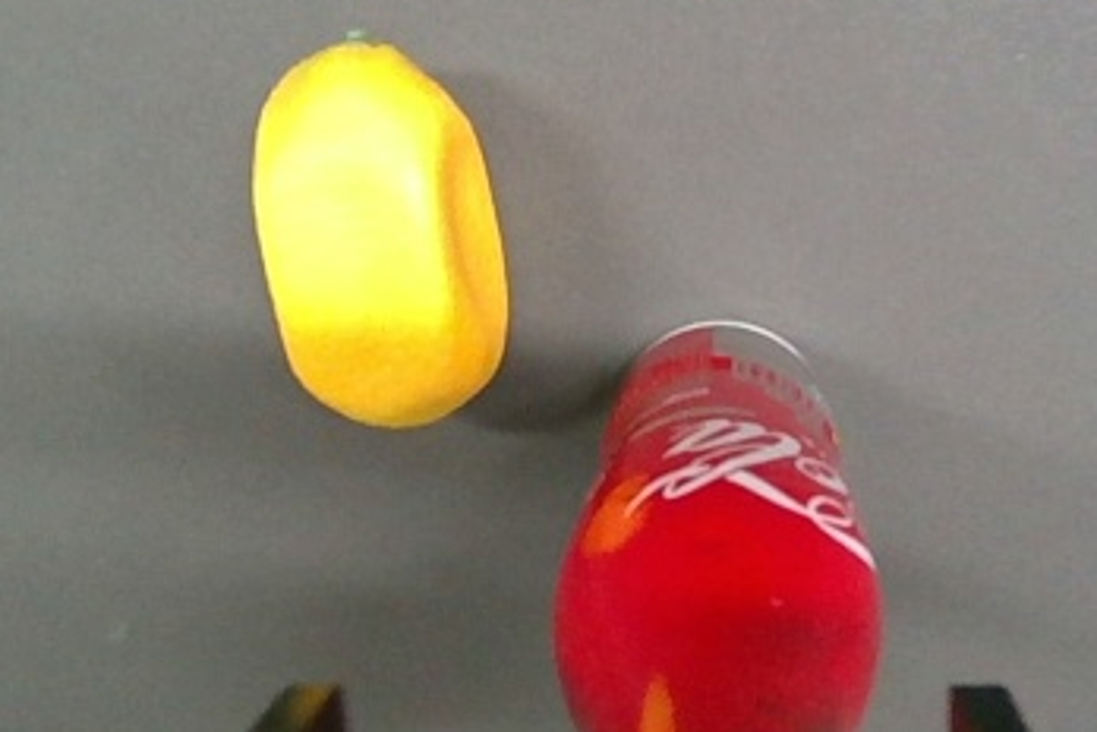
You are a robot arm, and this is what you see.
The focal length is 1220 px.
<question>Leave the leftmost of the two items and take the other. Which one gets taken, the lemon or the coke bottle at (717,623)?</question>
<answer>the coke bottle</answer>
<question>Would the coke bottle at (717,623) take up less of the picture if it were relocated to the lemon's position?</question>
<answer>yes</answer>
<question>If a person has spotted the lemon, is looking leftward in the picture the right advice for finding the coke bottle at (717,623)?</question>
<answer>no</answer>
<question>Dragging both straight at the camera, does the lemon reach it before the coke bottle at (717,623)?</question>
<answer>no</answer>
